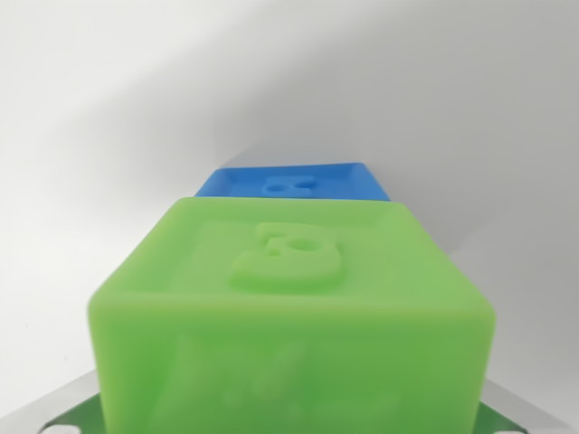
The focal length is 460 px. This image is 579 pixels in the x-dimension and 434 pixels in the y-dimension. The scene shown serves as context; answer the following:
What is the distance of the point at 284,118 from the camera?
0.160 m

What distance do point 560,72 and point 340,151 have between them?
0.077 m

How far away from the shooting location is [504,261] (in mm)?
174

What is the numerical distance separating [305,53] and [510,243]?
0.102 meters

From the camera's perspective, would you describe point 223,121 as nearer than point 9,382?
Yes

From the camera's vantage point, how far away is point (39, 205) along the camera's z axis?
0.555 feet

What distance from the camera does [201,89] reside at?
0.157 metres

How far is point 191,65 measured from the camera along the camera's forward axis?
15.5 cm

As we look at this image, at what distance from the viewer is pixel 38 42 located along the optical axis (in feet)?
0.502

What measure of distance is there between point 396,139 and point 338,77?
30mm

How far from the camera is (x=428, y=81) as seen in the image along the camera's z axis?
0.511 ft

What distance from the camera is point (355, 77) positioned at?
0.510 ft

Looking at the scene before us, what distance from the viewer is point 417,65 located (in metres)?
0.154

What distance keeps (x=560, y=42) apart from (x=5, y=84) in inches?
7.34

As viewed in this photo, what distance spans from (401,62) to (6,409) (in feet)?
0.690

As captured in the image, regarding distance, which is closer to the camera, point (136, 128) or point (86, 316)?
point (136, 128)

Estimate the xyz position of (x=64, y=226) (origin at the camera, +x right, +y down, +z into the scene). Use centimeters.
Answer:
(-8.6, 0.3, 17.2)

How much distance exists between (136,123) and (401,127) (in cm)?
9.2

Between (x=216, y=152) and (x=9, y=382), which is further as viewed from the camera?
(x=9, y=382)

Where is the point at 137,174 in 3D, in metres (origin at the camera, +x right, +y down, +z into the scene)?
(-0.057, -0.016, 0.166)

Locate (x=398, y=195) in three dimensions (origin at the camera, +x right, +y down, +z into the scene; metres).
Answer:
(0.037, -0.008, 0.167)
